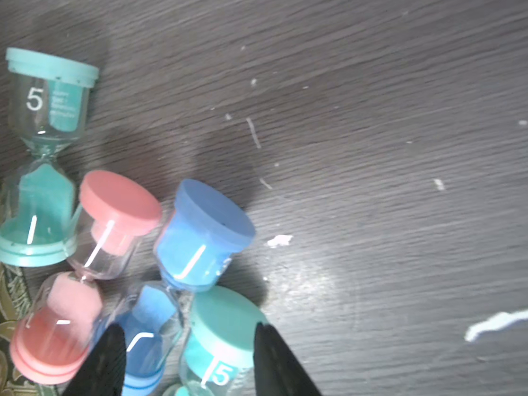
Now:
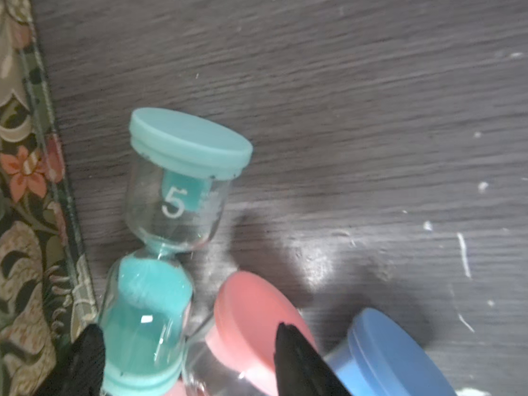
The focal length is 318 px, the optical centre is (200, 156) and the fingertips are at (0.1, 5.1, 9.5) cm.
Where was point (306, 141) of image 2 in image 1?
[144, 70]
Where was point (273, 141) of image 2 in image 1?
[123, 73]
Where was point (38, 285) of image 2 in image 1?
out of view
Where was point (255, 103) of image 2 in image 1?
[108, 48]
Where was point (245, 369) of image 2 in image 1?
[108, 222]
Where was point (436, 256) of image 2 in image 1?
[237, 137]
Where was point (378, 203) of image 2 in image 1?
[195, 105]
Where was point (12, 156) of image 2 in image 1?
out of view
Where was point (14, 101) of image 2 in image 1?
out of view
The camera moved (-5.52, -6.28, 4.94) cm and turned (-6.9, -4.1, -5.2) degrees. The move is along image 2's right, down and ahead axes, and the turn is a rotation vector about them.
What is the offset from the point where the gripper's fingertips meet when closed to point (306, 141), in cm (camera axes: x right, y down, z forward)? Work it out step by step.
In image 1: (144, 70)
Lens distortion: small
Without the rotation = (144, 70) rotated by (6.9, 4.1, 5.2) degrees = (175, 24)
Disparity in x = 175 − 306 = -131 px
Pixels from centre = 175 − 200 = -25 px
Depth = (focal length × move right − pixels from centre × move ahead) ÷ disparity = (318 × (-5.52) − (-25) × 4.94) ÷ (-131) = (-1755.36 − (-123.5)) ÷ (-131) = -1631.86 ÷ (-131) = 12.5 cm
Right of the camera = (x − centre x) × depth ÷ focal length = (306 − 200) × 12.5 ÷ 318 = 4.2 cm
Down from the camera = (y − centre y) × depth ÷ focal length = (141 − 156) × 12.5 ÷ 318 = -0.6 cm
From the fingertips = (right, down, depth) − fingertips = (4.2, -0.6, 12.5) − (0.1, 5.1, 9.5) = (4.1, -5.7, 3.0) cm
Would the fingertips close on that exact spot? no
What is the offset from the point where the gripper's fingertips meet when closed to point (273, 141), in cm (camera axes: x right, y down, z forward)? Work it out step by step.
In image 1: (123, 73)
Lens distortion: small
Without the rotation = (123, 73) rotated by (6.9, 4.1, 5.2) degrees = (154, 26)
Disparity in x = 154 − 273 = -119 px
Pixels from centre = 154 − 200 = -46 px
Depth = (focal length × move right − pixels from centre × move ahead) ÷ disparity = (318 × (-5.52) − (-46) × 4.94) ÷ (-119) = (-1755.36 − (-227.24)) ÷ (-119) = -1528.12 ÷ (-119) = 12.8 cm
Right of the camera = (x − centre x) × depth ÷ focal length = (273 − 200) × 12.8 ÷ 318 = 2.9 cm
Down from the camera = (y − centre y) × depth ÷ focal length = (141 − 156) × 12.8 ÷ 318 = -0.6 cm
From the fingertips = (right, down, depth) − fingertips = (2.9, -0.6, 12.8) − (0.1, 5.1, 9.5) = (2.8, -5.7, 3.3) cm
Would the fingertips close on that exact spot? no
